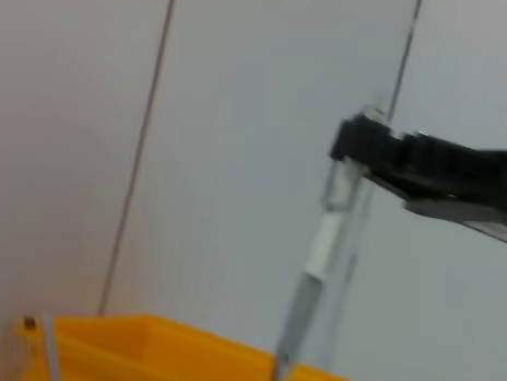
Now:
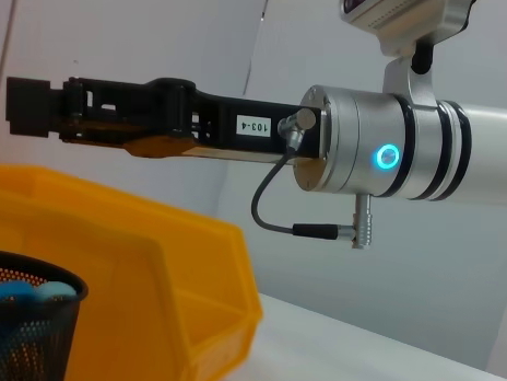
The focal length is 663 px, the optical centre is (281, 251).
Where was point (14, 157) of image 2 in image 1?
[131, 307]
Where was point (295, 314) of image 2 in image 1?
out of view
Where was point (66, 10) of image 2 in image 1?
[185, 167]
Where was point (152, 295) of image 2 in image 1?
out of view
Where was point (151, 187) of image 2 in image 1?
[265, 326]
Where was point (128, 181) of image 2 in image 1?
[242, 321]
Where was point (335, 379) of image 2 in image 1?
out of view
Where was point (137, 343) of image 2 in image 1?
out of view
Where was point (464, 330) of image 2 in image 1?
out of view
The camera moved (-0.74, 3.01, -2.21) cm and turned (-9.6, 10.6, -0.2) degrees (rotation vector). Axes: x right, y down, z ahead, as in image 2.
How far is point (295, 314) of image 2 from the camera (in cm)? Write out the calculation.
Same point in image 1: out of view, so can't triangulate
Depth ≈ 77.3 cm
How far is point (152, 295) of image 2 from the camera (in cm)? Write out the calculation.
Same point in image 1: out of view, so can't triangulate
Depth ≈ 37.7 cm
